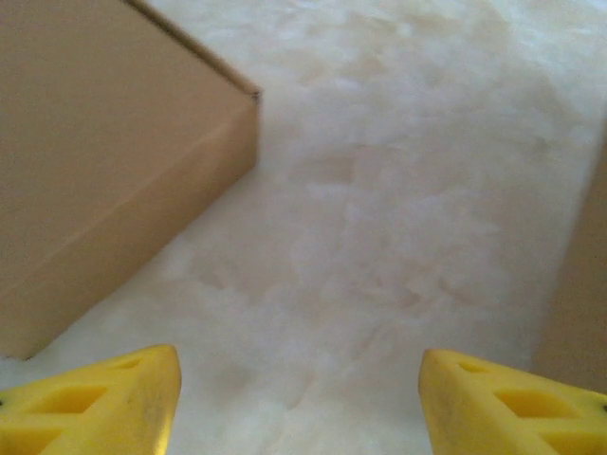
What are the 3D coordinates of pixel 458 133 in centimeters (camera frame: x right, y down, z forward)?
(10.7, -6.4, 24.5)

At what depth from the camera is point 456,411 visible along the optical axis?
2.93 inches

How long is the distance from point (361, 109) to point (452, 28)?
122 mm

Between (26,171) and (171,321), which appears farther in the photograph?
(171,321)

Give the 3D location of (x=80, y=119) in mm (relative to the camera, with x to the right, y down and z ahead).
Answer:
(-91, -47, 156)

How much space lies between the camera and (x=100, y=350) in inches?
6.51

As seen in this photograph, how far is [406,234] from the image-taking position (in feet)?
0.685

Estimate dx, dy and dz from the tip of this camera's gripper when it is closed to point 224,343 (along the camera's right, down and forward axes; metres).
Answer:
(-0.035, 0.018, 0.079)

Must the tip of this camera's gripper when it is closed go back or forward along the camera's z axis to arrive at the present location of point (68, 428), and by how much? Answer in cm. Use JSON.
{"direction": "back", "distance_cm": 3.6}

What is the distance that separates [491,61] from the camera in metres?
0.280

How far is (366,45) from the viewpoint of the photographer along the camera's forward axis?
0.887 feet

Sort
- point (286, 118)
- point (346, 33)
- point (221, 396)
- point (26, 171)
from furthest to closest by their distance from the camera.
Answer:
point (346, 33)
point (286, 118)
point (221, 396)
point (26, 171)

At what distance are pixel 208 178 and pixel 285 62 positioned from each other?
0.393 ft

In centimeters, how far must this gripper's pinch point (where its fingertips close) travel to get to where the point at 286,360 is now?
8.4

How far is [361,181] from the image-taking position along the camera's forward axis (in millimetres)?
220

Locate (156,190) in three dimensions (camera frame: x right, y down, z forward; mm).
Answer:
(-58, -17, 155)

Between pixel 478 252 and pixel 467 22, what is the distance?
0.664ft

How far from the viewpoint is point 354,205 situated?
8.36 inches

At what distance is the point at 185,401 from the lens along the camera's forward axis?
0.161 meters

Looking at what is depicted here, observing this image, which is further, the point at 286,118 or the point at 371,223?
the point at 286,118

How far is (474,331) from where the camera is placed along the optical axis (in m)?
0.190

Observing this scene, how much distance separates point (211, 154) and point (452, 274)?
14.1 centimetres

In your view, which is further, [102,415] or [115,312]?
[115,312]

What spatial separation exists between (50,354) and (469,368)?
0.169m

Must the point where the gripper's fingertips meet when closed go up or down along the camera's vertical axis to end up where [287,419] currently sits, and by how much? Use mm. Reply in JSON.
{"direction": "down", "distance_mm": 49}

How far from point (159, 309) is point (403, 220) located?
0.452 ft

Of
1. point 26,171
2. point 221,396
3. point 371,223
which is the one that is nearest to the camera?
point 26,171
